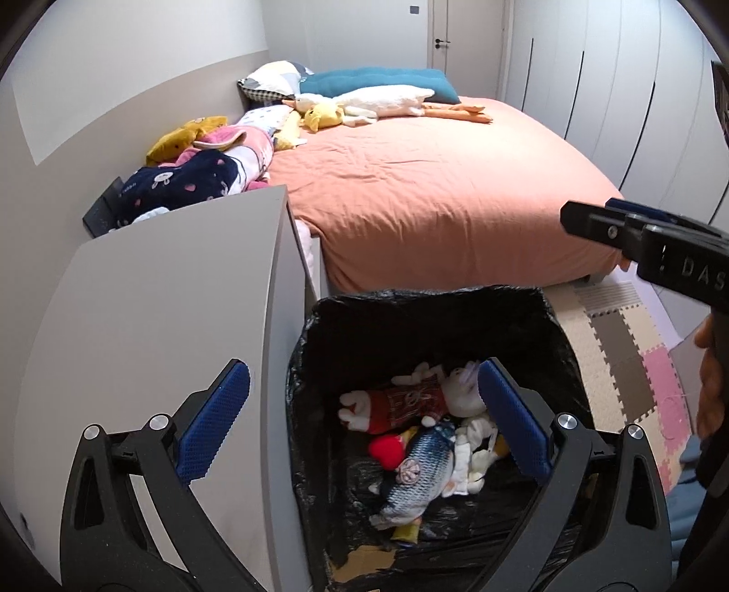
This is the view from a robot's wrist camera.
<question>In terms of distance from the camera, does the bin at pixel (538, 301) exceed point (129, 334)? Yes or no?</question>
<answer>yes</answer>
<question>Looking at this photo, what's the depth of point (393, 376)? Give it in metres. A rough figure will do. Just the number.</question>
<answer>0.47</answer>
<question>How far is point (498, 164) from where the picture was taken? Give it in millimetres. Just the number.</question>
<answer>972</answer>
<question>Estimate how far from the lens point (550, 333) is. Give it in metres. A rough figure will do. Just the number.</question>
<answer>0.30</answer>
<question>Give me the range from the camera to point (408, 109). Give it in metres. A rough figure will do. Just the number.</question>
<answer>1.28</answer>
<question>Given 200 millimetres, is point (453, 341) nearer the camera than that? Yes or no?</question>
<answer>no</answer>
